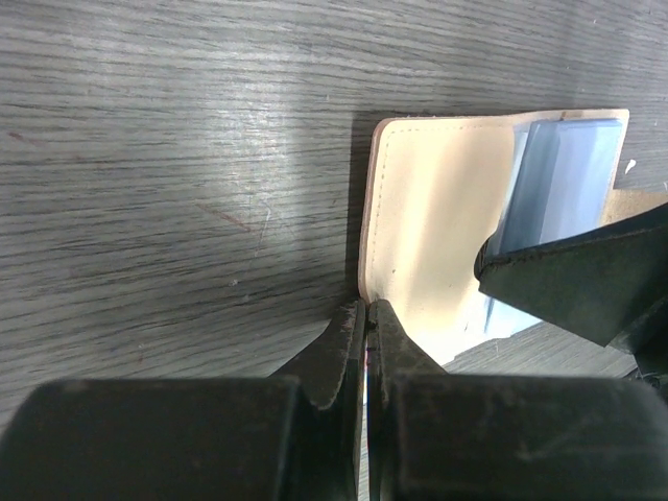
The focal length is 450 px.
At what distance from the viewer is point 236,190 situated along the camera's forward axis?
11.3 centimetres

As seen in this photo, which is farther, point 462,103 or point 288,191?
point 462,103

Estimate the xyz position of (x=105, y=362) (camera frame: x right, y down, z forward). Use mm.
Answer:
(-54, 27, 111)

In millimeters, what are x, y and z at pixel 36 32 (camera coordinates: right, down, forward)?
(-51, -38, 82)

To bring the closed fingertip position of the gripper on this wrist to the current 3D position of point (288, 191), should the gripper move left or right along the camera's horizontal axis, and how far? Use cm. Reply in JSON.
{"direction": "left", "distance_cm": 2.1}

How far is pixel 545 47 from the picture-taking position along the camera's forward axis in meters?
0.157

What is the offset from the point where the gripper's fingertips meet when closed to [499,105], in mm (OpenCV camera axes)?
(49, -70, 5)

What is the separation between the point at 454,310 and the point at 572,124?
89mm

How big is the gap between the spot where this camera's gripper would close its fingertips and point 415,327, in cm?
2.9

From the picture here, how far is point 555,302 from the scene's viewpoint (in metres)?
0.171

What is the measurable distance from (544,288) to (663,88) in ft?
0.468

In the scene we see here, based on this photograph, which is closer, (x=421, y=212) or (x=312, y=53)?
(x=312, y=53)

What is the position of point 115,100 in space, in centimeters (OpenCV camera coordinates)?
(-4.3, -2.9, 9.2)

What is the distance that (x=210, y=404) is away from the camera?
0.034m

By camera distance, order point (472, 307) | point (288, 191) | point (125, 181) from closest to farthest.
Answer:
1. point (125, 181)
2. point (288, 191)
3. point (472, 307)

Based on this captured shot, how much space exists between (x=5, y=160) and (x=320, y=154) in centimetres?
6.7

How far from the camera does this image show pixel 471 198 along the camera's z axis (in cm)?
15.5

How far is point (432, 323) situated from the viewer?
170 millimetres

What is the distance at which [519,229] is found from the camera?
17.8 cm

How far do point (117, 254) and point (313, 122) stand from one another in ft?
0.184

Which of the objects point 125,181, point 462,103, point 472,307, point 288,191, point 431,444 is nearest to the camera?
point 431,444

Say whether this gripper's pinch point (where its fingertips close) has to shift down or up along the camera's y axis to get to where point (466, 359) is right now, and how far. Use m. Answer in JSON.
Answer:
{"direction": "down", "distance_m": 0.032}

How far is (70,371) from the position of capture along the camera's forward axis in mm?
107

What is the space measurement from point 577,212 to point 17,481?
0.216 m

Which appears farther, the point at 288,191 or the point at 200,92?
the point at 288,191

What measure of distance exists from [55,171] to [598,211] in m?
0.217

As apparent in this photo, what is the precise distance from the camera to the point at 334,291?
14.3 centimetres
